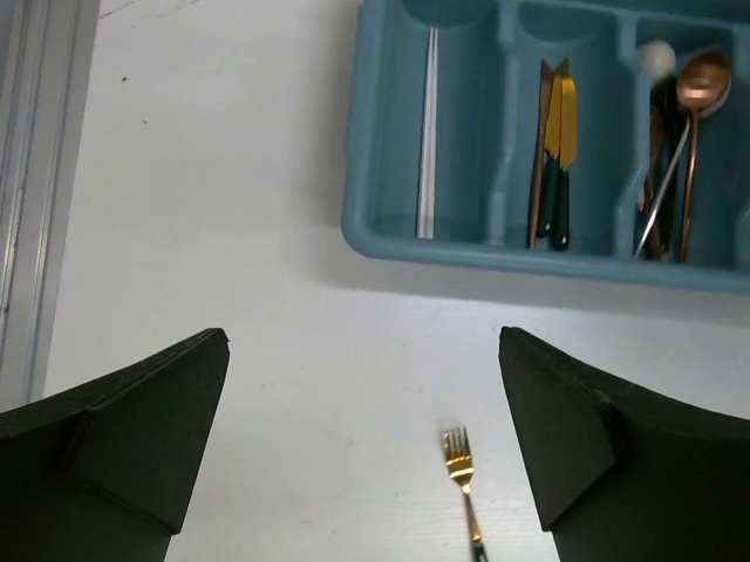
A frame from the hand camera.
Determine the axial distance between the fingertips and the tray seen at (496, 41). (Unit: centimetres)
37.0 cm

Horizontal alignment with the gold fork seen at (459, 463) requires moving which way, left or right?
Right

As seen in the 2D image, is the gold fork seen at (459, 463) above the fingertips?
No

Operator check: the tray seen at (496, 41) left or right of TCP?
Right

